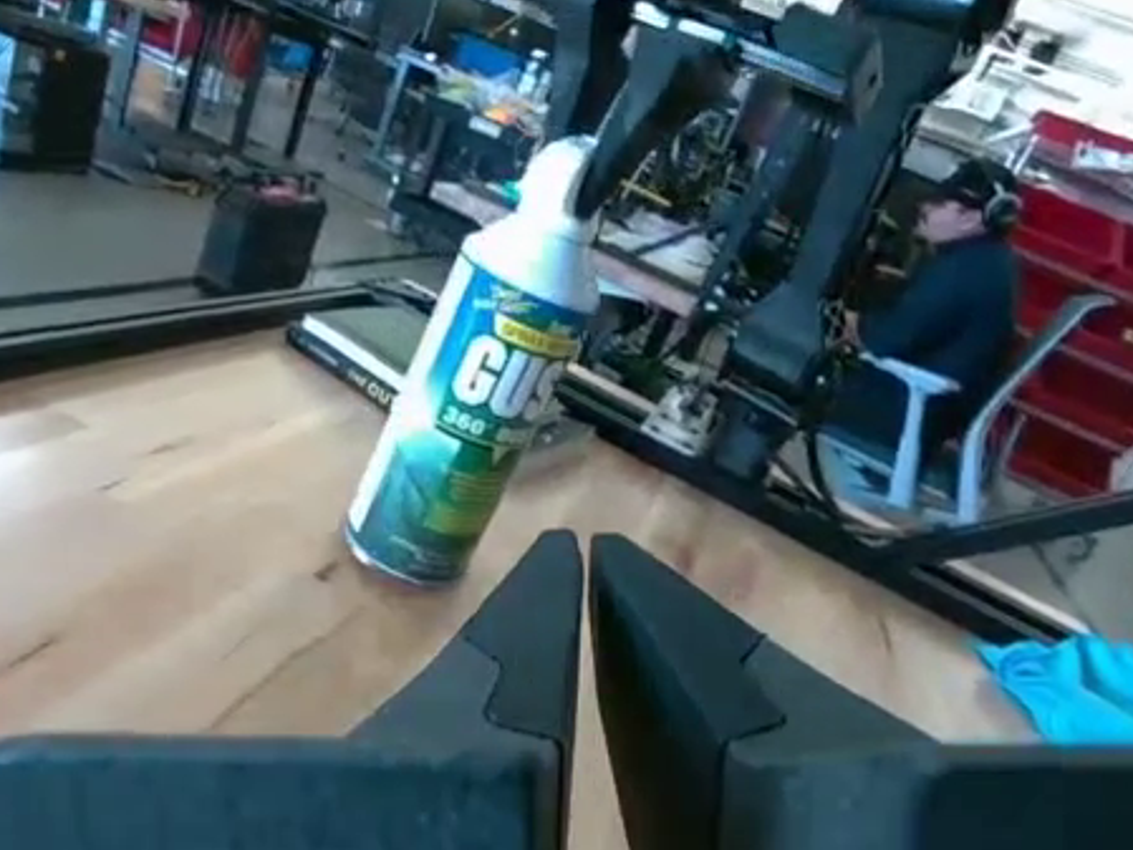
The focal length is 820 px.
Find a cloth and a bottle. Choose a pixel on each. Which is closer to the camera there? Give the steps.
Cloth: pixel (1083, 687), depth ≈ 56.4 cm
Bottle: pixel (516, 303), depth ≈ 33.7 cm
Comparison: 33.7 < 56.4
Closer: bottle
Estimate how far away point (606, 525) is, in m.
0.565
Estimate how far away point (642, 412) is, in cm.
78.7
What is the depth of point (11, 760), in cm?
3.4
